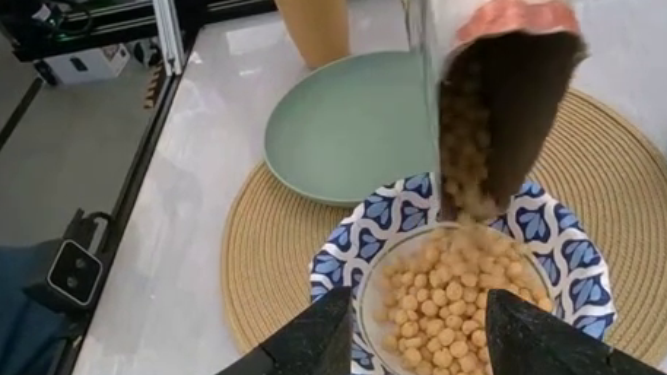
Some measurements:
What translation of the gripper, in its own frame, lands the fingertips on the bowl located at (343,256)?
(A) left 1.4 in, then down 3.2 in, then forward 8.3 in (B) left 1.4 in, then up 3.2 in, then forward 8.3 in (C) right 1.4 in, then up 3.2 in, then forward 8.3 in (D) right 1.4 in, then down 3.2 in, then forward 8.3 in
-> A
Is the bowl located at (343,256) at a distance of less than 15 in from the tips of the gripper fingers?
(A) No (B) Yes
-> B
